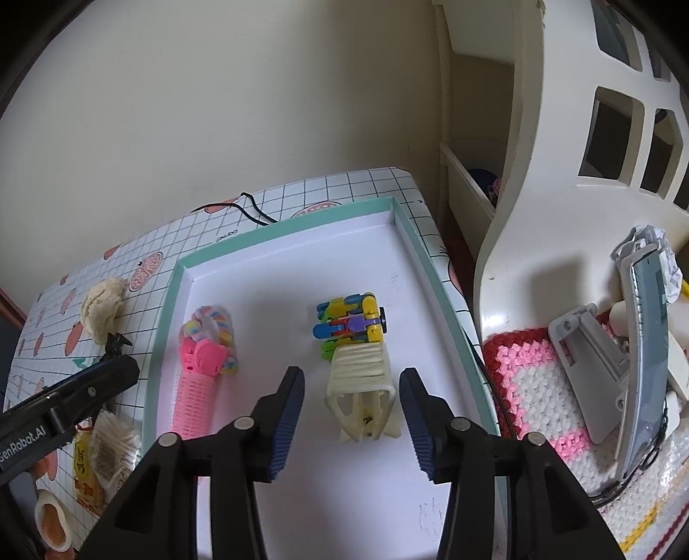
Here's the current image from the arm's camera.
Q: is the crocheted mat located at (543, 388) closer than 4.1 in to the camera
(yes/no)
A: No.
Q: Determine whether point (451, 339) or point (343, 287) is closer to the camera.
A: Point (451, 339).
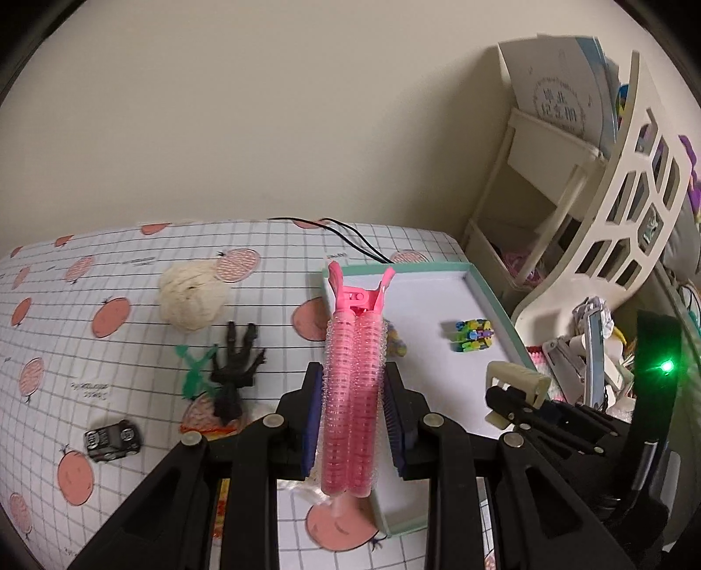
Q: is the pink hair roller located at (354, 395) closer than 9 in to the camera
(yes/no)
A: Yes.
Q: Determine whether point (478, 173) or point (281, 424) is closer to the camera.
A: Point (281, 424).
